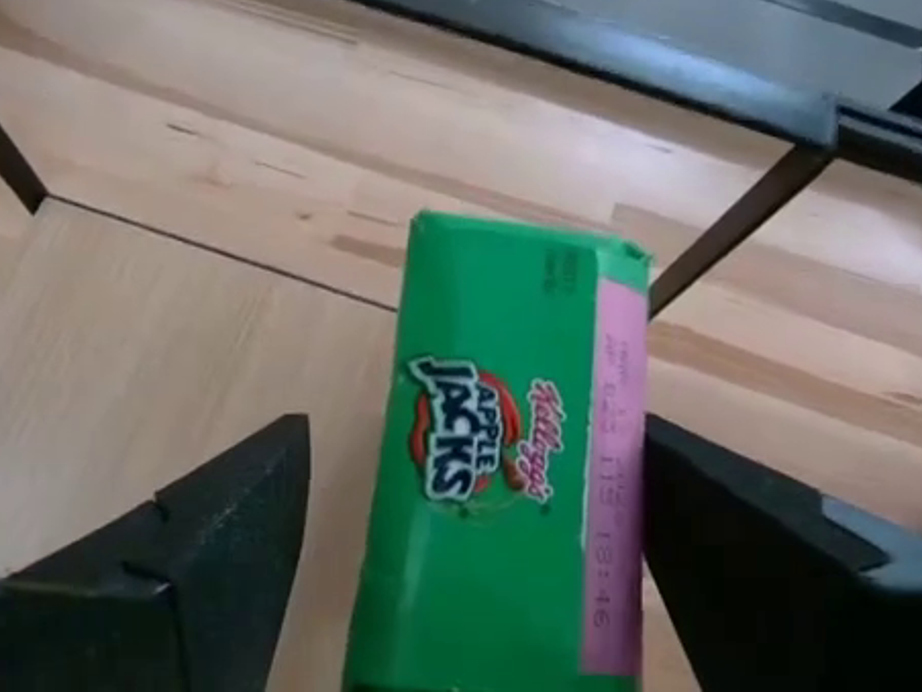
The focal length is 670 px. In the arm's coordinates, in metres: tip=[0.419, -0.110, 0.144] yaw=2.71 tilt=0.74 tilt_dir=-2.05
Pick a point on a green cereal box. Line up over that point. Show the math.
Green cereal box: pixel (510, 466)
Spot straight below the gripper: (476, 438)
Gap right in the image ≈ 0.002 m
Gap up in the image ≈ -0.008 m
Image right, in the arm's axes = (cos(yaw), sin(yaw)) = (cos(2.71), sin(2.71)) = (-0.908, 0.418)
Image up, in the arm's axes = (-sin(yaw), cos(yaw)) = (-0.418, -0.908)
Move = gap right * image right + gap up * image up = 0.002 * (-0.908, 0.418) + (-0.008) * (-0.418, -0.908) = (0.002, 0.008) m
New position = tip + move = (0.419, -0.110) + (0.002, 0.008) = (0.421, -0.102) m
Distance to move = sqrt(0.002^2 + 0.008^2) = 0.008 m
Lined up to begin with (within 0.02 m)? 0.008 < 0.02, so yes
